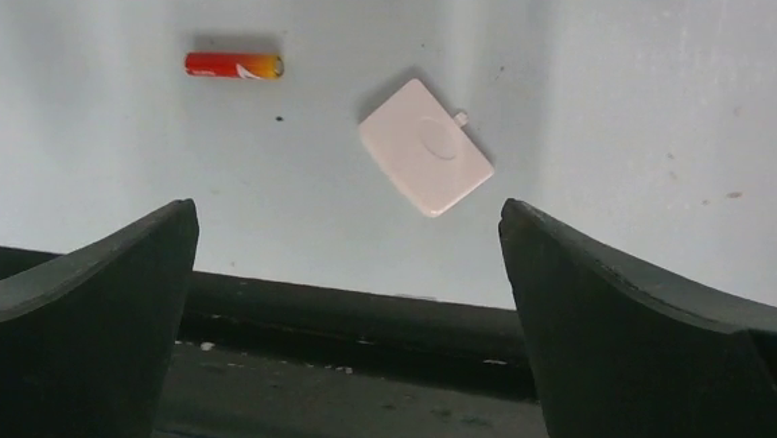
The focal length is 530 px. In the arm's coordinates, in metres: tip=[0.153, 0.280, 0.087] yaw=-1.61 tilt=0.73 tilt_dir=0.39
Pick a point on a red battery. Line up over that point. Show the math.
Red battery: at (234, 65)
Where the gripper would land: (412, 157)
Error right in the picture ≈ -0.072 m
Error up in the picture ≈ 0.036 m
Picture right, in the arm's axes = (cos(yaw), sin(yaw)) = (cos(-1.61), sin(-1.61)) = (-0.039, -0.999)
Picture up, in the arm's axes = (-sin(yaw), cos(yaw)) = (0.999, -0.039)
Move = error right × picture right + error up × picture up = -0.072 × (-0.039, -0.999) + 0.036 × (0.999, -0.039) = (0.039, 0.071) m
Target = tip + move = (0.153, 0.280) + (0.039, 0.071) = (0.192, 0.351) m
Distance to move = √(0.039² + 0.071²) = 0.081 m
Lined up before the move (within 0.02 m)? 0.081 ≥ 0.02, so no
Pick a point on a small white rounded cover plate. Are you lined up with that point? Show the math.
Small white rounded cover plate: at (426, 146)
Where the gripper would land: (412, 157)
Error right in the picture ≈ 0.006 m
Error up in the picture ≈ 0.004 m
Picture right, in the arm's axes = (cos(yaw), sin(yaw)) = (cos(-1.61), sin(-1.61)) = (-0.039, -0.999)
Picture up, in the arm's axes = (-sin(yaw), cos(yaw)) = (0.999, -0.039)
Move = error right × picture right + error up × picture up = 0.006 × (-0.039, -0.999) + 0.004 × (0.999, -0.039) = (0.004, -0.006) m
Target = tip + move = (0.153, 0.280) + (0.004, -0.006) = (0.157, 0.274) m
Distance to move = √(0.004² + (-0.006)²) = 0.007 m
Lined up (within 0.02 m)? 0.007 < 0.02, so yes
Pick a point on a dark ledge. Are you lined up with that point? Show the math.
Dark ledge: at (346, 301)
Where the gripper would land: (412, 157)
Error right in the picture ≈ -0.036 m
Error up in the picture ≈ -0.081 m
Picture right, in the arm's axes = (cos(yaw), sin(yaw)) = (cos(-1.61), sin(-1.61)) = (-0.039, -0.999)
Picture up, in the arm's axes = (-sin(yaw), cos(yaw)) = (0.999, -0.039)
Move = error right × picture right + error up × picture up = -0.036 × (-0.039, -0.999) + (-0.081) × (0.999, -0.039) = (-0.080, 0.039) m
Target = tip + move = (0.153, 0.280) + (-0.080, 0.039) = (0.073, 0.319) m
Distance to move = √((-0.080)² + 0.039²) = 0.089 m
Lined up (within 0.02 m)? 0.089 ≥ 0.02, so no
